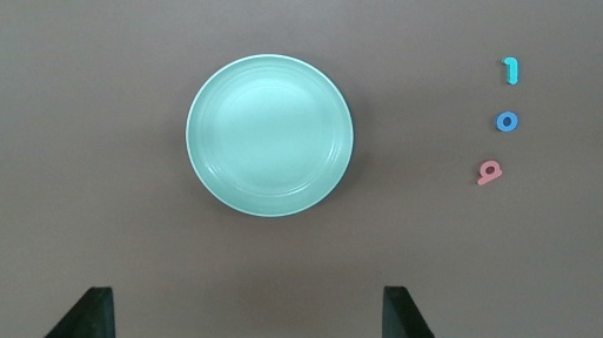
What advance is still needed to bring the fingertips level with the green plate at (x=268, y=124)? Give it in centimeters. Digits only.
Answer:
39.9
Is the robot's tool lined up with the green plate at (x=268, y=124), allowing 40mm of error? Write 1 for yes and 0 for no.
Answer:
1
